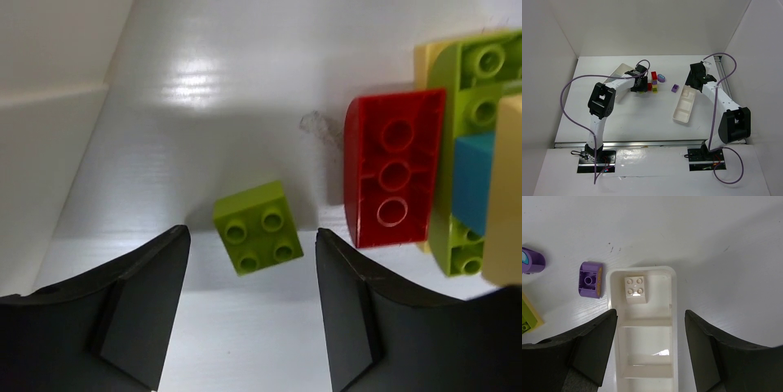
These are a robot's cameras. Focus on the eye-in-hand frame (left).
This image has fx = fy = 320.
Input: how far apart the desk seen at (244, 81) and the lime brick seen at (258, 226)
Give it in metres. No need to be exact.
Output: 0.06
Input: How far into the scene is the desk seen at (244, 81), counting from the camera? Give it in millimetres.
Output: 130
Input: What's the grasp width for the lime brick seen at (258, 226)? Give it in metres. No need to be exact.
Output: 0.03
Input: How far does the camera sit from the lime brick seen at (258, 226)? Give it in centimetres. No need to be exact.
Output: 14
